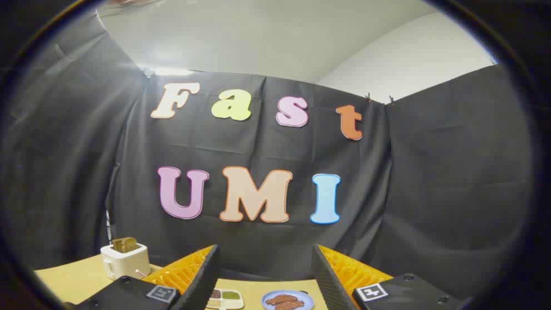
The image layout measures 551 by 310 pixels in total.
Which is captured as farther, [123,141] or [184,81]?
[184,81]

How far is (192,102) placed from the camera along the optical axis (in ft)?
3.374

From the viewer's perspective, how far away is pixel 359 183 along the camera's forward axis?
0.921m

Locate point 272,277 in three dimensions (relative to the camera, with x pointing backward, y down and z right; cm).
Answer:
(-74.1, 71.6, -1.4)

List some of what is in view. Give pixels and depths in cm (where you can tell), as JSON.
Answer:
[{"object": "blue plate", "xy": [288, 302], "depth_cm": 43.5}, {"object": "white toaster", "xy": [126, 258]}, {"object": "small white divided dish", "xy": [225, 299], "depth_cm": 41.8}]

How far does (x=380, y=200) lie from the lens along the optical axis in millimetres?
879

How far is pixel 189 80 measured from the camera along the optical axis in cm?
108.8

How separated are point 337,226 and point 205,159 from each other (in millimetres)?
804

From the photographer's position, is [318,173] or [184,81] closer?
[318,173]

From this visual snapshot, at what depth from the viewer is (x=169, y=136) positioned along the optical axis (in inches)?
37.54

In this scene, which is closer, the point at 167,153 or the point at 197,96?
the point at 167,153

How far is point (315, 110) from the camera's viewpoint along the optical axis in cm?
105.9

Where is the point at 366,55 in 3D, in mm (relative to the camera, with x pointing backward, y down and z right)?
(-1381, -1164, 891)

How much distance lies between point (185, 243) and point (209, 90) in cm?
105.9

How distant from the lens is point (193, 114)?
1.002 meters

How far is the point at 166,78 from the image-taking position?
1.085 meters

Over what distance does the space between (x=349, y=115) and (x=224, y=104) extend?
76.3 centimetres

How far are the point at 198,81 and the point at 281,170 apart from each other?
88.9cm
